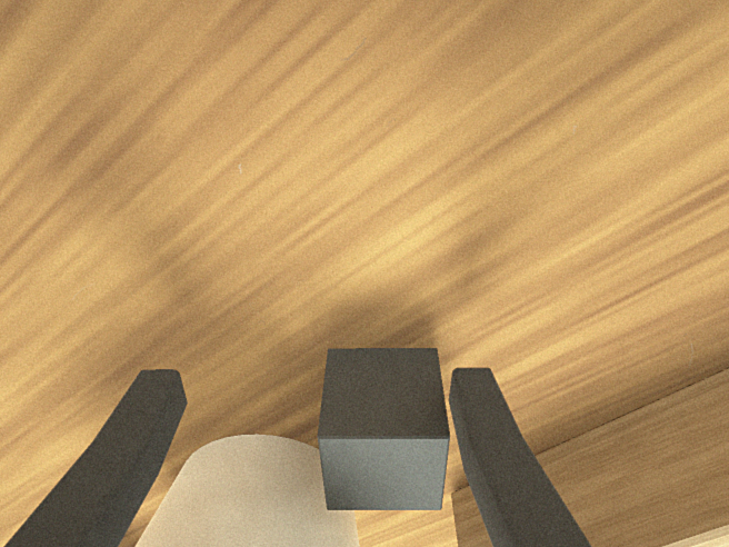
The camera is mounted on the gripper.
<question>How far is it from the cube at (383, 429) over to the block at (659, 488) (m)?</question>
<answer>about 0.083 m</answer>
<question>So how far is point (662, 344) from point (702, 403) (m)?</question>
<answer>about 0.022 m</answer>
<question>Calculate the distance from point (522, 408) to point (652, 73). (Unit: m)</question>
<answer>about 0.103 m</answer>
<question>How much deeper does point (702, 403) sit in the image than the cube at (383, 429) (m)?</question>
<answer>about 0.024 m</answer>
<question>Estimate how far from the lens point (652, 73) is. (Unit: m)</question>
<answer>about 0.100 m</answer>
